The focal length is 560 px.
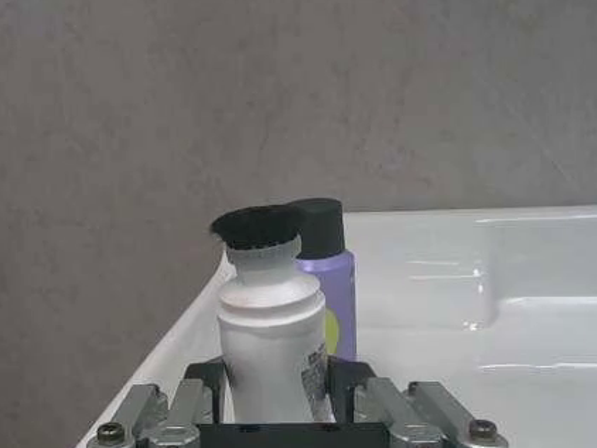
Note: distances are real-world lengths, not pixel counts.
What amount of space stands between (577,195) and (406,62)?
0.168m

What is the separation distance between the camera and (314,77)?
18.01 inches

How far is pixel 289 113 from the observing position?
1.540 feet

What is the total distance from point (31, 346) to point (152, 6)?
384mm

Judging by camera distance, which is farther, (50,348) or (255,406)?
(50,348)

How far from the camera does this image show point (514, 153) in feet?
1.485

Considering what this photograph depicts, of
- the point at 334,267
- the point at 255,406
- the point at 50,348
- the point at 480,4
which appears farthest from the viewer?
the point at 50,348

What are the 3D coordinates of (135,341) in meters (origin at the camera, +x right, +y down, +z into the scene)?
(-0.170, 0.122, 0.565)

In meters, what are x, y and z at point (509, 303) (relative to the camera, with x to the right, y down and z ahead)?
(0.162, 0.061, 0.445)

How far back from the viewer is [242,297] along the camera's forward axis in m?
0.180

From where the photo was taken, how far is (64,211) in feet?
1.747

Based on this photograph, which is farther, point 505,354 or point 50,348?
point 50,348

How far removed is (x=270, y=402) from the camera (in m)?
0.184

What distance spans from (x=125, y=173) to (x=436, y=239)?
0.280 metres

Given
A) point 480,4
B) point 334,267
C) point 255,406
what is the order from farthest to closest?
1. point 480,4
2. point 334,267
3. point 255,406

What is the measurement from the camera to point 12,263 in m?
0.562

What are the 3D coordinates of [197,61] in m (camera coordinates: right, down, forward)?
(-0.085, -0.136, 0.468)

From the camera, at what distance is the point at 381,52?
17.51 inches

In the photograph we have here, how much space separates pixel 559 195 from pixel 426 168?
0.103 meters

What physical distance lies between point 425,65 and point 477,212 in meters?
0.122

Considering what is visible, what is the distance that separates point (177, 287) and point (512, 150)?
318mm

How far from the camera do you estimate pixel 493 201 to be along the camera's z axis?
0.466 metres

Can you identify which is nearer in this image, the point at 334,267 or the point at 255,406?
the point at 255,406
